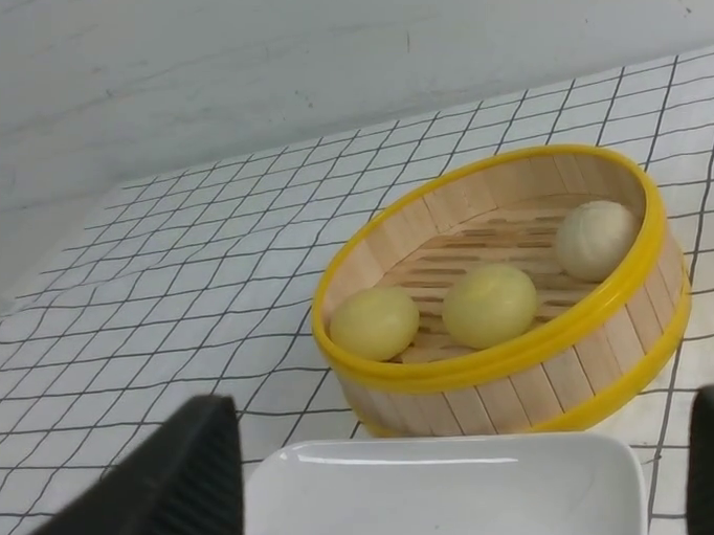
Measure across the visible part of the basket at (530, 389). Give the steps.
Real size ≈ 20.4 cm
Edge pixels: (335, 372), (674, 239)
Size in the image = √((674 − 335)² + (372 − 239)²) = 364 px
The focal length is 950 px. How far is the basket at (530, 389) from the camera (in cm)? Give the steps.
Distance = focal length × real size / size in the image = 950 × 20.4 / 364 = 53.2 cm
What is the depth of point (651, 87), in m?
0.82
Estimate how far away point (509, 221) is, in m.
0.66
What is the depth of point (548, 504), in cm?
46.0
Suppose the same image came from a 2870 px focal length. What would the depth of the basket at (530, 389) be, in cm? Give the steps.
Distance = focal length × real size / size in the image = 2870 × 20.4 / 364 = 160.8 cm
